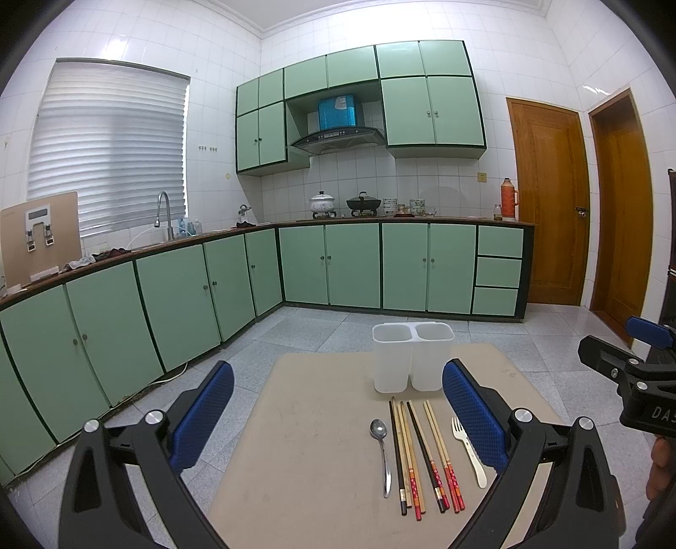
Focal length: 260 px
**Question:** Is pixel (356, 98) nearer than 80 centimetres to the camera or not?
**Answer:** no

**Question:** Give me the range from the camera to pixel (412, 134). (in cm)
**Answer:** around 164.3 centimetres

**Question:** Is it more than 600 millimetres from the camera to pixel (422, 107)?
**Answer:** yes

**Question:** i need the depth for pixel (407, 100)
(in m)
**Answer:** around 1.557 metres

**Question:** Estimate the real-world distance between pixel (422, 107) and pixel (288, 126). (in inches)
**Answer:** around 47.6 inches

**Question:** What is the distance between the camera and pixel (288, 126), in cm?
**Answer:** around 203.2 centimetres

